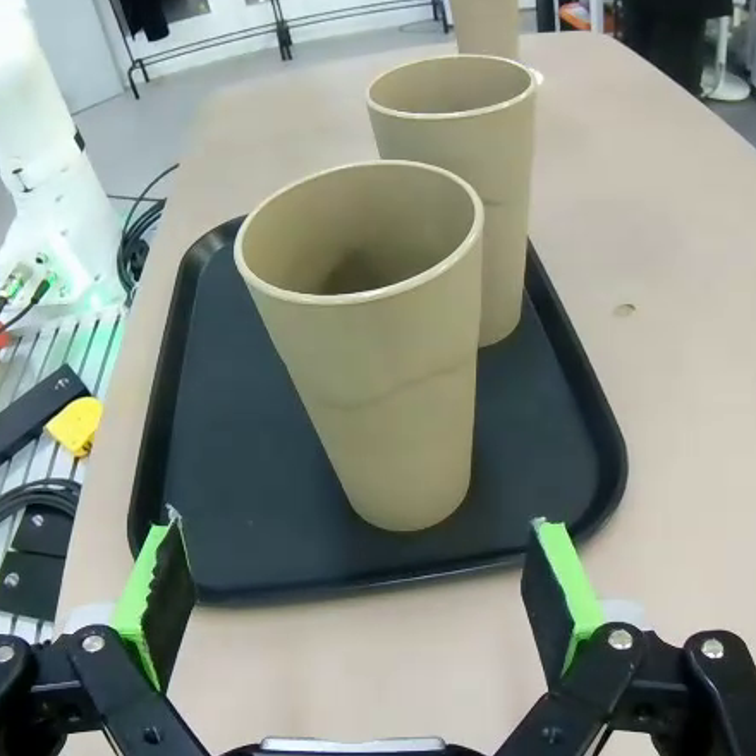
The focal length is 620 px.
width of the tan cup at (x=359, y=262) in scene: 7.2 cm
